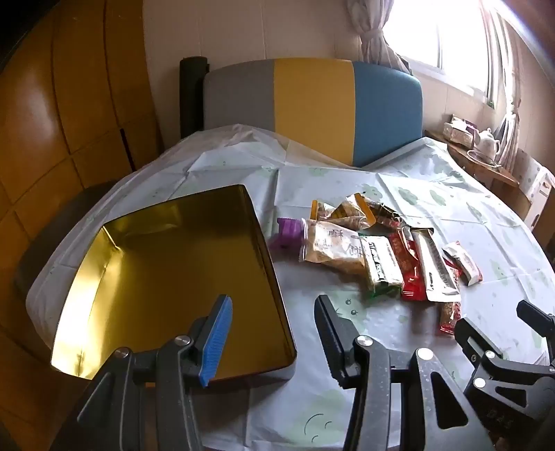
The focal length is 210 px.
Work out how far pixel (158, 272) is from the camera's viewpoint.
0.264 m.
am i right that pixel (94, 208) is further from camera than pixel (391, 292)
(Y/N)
Y.
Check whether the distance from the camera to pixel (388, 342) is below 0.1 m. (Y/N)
N.
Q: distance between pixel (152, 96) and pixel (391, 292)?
1.644 m.
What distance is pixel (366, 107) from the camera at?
0.753 m.
